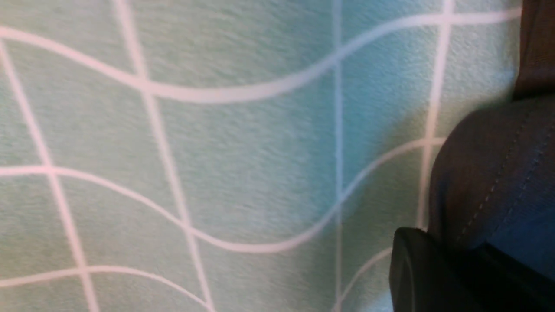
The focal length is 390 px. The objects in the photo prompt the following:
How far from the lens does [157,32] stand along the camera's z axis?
9.3cm

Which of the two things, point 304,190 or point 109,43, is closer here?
point 109,43

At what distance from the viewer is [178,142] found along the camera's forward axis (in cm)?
10.9

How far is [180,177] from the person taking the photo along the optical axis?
4.52 inches

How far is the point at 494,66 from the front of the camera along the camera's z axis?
11.4 centimetres

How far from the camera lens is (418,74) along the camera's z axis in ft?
0.36

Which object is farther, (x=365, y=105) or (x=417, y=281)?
(x=365, y=105)

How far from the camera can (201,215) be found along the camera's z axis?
0.403ft

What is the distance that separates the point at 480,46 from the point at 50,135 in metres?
0.12

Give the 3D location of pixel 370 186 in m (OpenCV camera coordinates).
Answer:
(0.030, 0.009, 0.128)

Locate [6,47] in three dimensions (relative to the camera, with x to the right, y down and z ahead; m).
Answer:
(-0.063, -0.026, 0.090)

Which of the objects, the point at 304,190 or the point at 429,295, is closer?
the point at 429,295

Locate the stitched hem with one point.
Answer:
(490, 182)

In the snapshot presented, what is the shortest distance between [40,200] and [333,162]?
8.5 cm

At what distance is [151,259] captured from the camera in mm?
129

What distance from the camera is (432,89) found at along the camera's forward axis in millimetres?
114

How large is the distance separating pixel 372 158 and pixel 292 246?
4.1 centimetres
